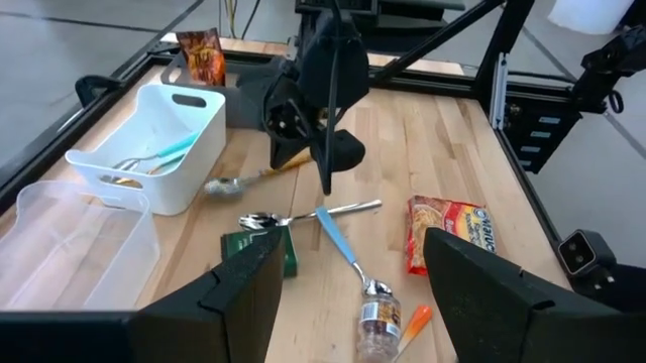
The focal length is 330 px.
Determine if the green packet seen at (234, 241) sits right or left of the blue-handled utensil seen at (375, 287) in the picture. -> Left.
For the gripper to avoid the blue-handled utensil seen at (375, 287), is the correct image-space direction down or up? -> Up.
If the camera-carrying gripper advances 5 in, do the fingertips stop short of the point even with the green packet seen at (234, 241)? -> Yes.
